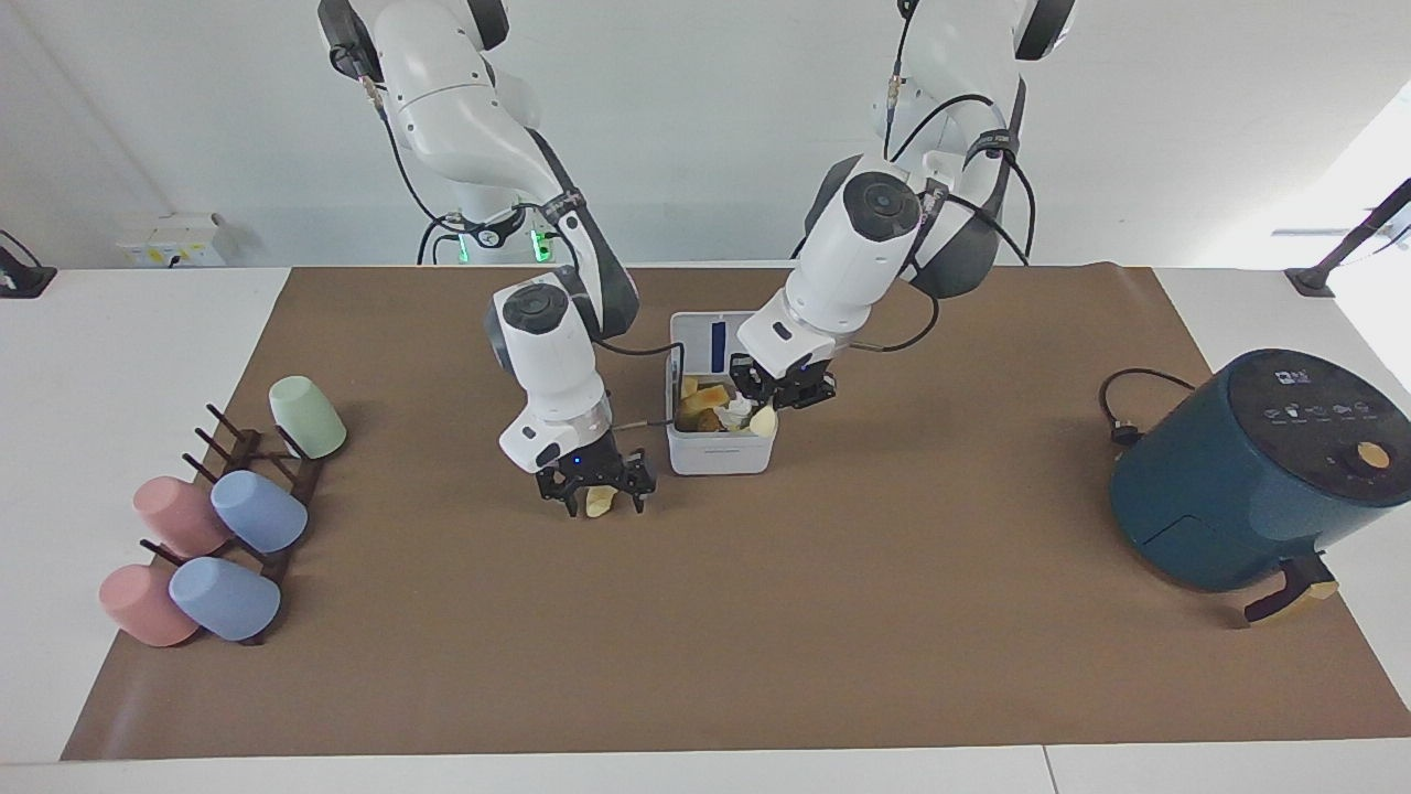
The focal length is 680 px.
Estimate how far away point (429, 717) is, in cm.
79.4
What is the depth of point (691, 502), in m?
0.965
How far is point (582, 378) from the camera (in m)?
0.733
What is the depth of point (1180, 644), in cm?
86.2
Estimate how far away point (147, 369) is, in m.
1.078
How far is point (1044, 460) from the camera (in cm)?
101.5
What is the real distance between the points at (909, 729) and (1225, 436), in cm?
49.3
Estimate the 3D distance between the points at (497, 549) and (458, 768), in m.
0.262
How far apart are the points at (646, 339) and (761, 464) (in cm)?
31.5
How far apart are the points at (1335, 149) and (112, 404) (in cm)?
282.9
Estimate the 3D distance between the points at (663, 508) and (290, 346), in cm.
68.5
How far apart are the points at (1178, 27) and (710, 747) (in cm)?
183.2
